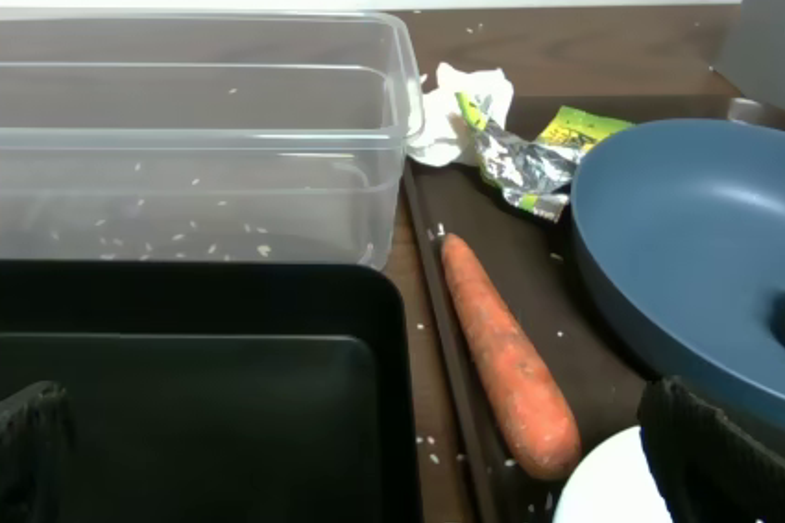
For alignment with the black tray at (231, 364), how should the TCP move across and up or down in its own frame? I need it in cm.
left: 5.8 cm and down: 11.5 cm
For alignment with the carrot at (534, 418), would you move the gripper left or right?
right
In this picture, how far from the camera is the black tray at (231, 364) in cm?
27.2 cm
